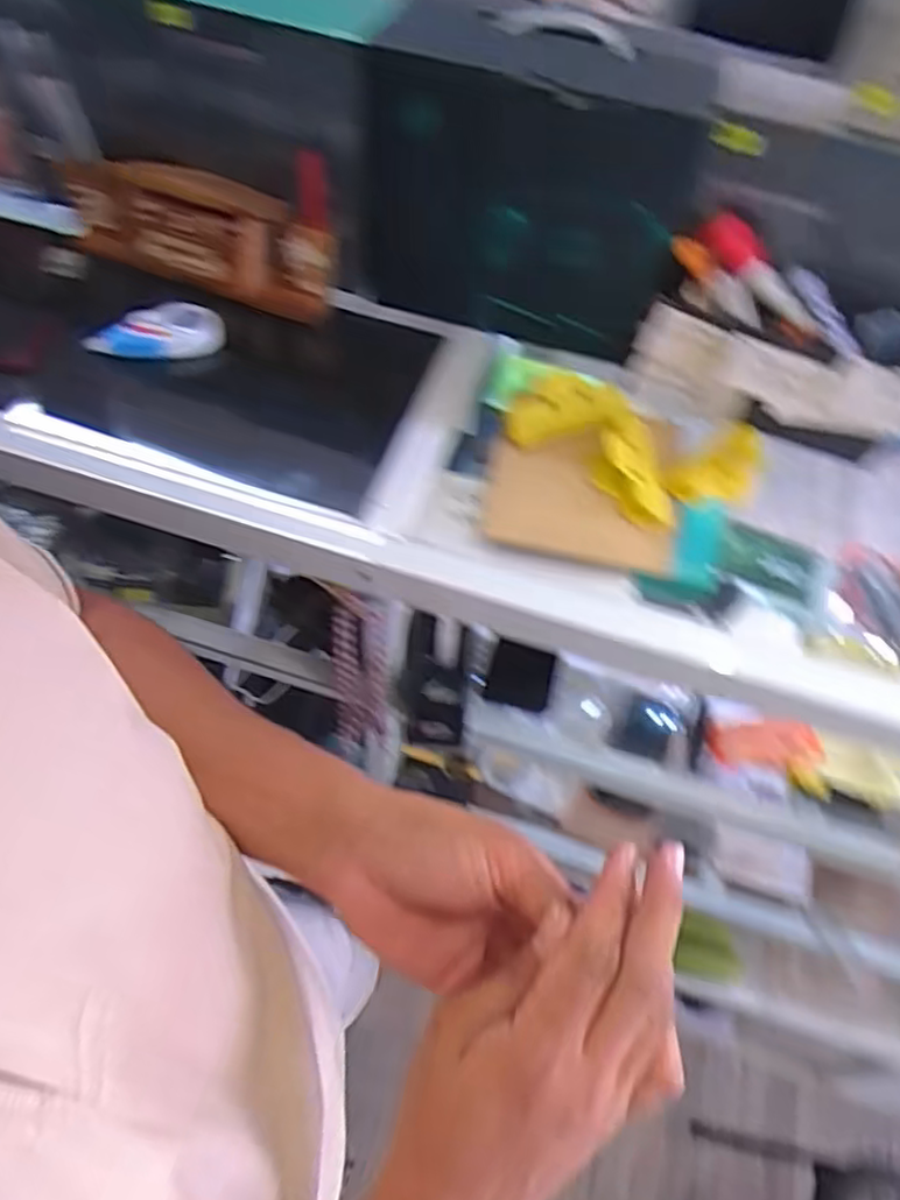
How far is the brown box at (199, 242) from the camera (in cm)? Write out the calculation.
Edge pixels: (61, 179), (334, 272)
Actual size ≈ 23.4 cm
Apparent size = √((334 - 61)² + (272 - 179)²) = 288 px
Focal length ≈ 800 px
Depth = focal length · actual size / apparent size = 800 · 23.4 / 288 = 65.0 cm
